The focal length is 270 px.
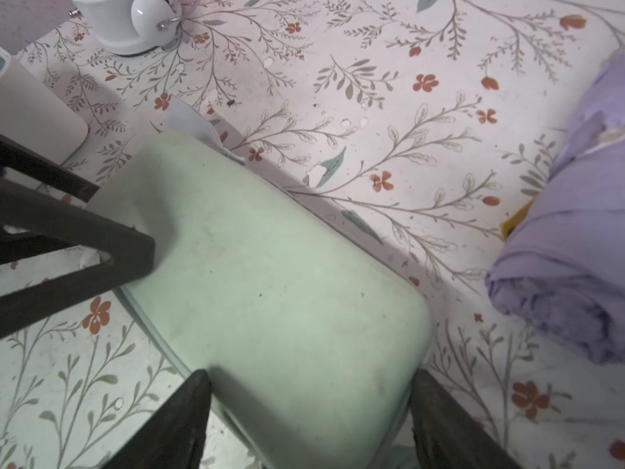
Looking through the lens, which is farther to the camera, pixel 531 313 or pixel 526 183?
pixel 526 183

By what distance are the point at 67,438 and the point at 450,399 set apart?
7.17 inches

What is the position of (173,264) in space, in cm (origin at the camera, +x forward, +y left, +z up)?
(11.7, 6.0, -1.2)

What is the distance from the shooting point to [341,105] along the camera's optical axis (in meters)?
0.193

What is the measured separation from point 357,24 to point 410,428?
26.2 centimetres

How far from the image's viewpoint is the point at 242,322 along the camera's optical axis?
4.06 inches

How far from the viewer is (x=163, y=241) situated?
122 millimetres

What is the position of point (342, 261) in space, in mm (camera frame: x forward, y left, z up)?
(106, -11, -10)

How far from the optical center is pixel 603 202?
0.094m

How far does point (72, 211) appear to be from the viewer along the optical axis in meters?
0.088

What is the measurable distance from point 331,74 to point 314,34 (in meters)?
0.051

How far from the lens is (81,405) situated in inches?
5.63

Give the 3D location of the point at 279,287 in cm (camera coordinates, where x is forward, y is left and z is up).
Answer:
(10.6, 1.3, -1.9)

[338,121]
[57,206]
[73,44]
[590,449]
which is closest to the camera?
[57,206]

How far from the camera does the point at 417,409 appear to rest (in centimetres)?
9.1

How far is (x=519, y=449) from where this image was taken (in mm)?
108

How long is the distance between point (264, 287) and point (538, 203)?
11.6 cm

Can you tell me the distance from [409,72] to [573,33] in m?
0.107

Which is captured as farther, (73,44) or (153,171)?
(73,44)

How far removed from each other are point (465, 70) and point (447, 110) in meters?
0.036

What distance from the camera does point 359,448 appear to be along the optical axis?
85mm

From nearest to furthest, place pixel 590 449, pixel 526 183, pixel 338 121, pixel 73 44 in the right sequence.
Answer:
1. pixel 590 449
2. pixel 526 183
3. pixel 338 121
4. pixel 73 44

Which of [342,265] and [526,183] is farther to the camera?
[526,183]
